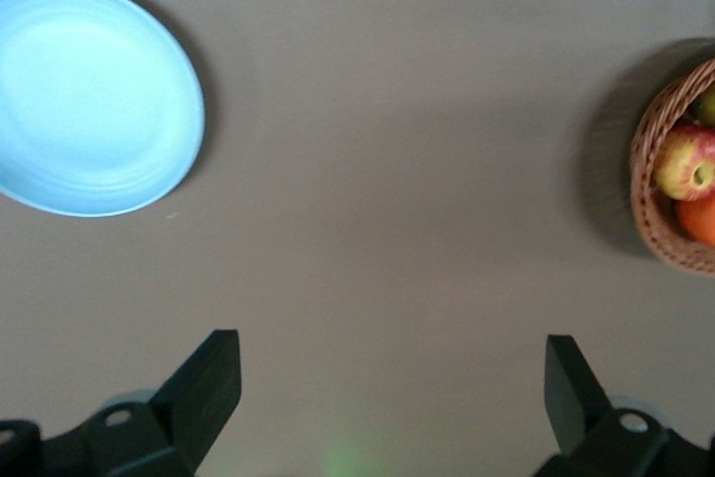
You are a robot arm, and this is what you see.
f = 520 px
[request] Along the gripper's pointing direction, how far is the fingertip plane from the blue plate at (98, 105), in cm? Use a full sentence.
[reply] Depth-wise, along the approach, the blue plate at (98, 105) lies in front of the fingers by 27.9 cm.
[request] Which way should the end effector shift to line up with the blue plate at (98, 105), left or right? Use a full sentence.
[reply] Relative to my fingers, the blue plate at (98, 105) is on my left.
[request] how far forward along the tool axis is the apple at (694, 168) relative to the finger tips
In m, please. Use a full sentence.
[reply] Moving straight along its axis, the tool tip reaches the level of the apple at (694, 168) after 0.313 m.
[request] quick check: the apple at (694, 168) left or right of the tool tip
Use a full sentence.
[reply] For alignment with the apple at (694, 168), the direction of travel is right.
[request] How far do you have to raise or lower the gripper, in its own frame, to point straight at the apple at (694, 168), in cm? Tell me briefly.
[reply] Go 3.5 cm up.
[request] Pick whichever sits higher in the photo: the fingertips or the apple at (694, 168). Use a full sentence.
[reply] In the photo, the apple at (694, 168) appears higher than the fingertips.
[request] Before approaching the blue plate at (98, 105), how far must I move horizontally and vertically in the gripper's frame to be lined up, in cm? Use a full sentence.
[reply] Move the gripper 26.7 cm to the left and 9.1 cm up.
